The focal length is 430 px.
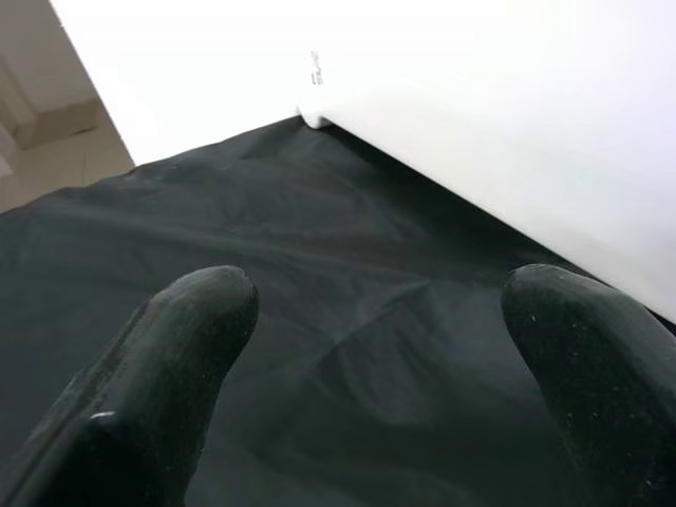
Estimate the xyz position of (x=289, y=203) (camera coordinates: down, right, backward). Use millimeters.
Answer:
(-35, -38, -302)

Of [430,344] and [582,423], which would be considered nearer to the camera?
[582,423]

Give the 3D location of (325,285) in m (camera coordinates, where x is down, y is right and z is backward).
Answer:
(0.018, -0.009, -0.231)

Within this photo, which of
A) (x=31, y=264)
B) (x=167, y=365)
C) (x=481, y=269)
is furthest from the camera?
(x=31, y=264)

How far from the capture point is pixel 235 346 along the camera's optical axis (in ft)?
0.283

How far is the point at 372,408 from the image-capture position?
6.88 inches

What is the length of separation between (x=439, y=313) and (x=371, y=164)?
157 mm

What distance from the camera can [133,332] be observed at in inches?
2.71

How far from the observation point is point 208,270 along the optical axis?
0.305 ft

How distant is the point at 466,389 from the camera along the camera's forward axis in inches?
6.77

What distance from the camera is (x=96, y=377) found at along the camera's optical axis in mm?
61

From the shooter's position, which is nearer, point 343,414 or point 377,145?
point 343,414

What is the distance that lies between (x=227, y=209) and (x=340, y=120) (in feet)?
0.404

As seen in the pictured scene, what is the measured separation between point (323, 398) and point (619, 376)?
0.134 metres

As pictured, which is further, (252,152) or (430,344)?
(252,152)

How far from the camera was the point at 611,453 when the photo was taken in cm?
6.6

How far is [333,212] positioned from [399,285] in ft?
0.275

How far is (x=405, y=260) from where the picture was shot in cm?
23.6

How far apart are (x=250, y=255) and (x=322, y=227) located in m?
0.048

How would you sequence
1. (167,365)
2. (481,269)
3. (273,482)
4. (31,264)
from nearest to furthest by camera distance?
(167,365) → (273,482) → (481,269) → (31,264)

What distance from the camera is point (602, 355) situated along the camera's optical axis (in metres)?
0.069

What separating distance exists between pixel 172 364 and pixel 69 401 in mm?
14

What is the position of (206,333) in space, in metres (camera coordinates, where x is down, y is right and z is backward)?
(0.014, -0.024, -0.074)
